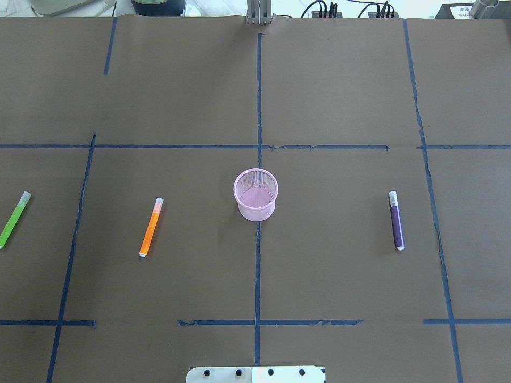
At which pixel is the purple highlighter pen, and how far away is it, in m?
(397, 226), 0.824 m
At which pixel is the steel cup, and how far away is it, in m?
(479, 10), 1.077 m
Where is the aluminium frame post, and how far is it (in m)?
(258, 11), 0.990 m
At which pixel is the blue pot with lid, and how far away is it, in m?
(150, 8), 1.099 m
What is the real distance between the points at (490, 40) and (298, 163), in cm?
65.5
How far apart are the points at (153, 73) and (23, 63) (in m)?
0.343
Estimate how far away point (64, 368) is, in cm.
72.4
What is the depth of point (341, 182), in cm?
86.5
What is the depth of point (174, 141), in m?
0.901
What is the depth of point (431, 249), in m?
0.814
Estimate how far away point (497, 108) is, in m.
0.941
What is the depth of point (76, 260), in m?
0.796
